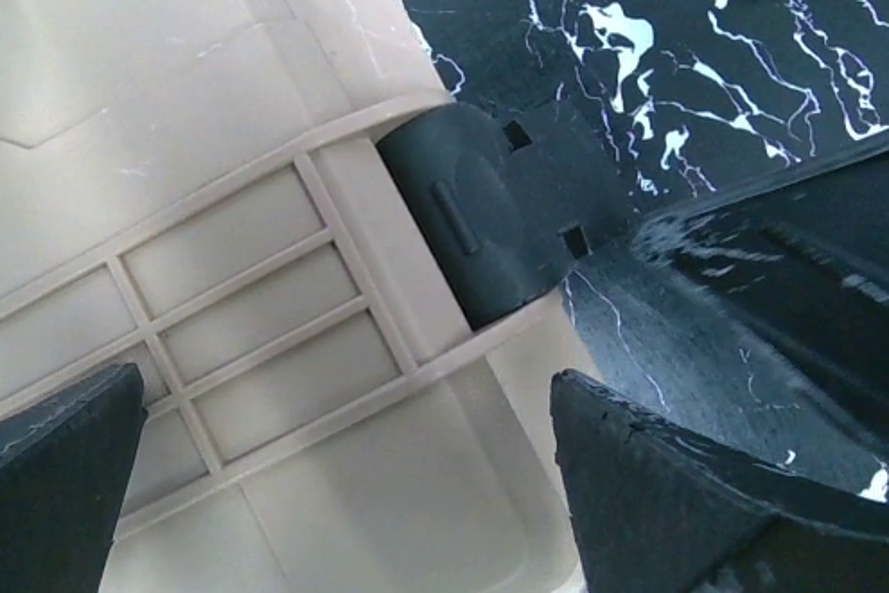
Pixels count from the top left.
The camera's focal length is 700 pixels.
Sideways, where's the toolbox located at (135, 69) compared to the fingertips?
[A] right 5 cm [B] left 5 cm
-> [B] left 5 cm
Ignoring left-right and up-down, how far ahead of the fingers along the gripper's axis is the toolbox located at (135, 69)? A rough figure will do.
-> 6 cm
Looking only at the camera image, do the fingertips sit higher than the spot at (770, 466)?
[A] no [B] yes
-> [B] yes
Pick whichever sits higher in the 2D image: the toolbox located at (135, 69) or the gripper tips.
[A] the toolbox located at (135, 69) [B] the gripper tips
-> [A] the toolbox located at (135, 69)
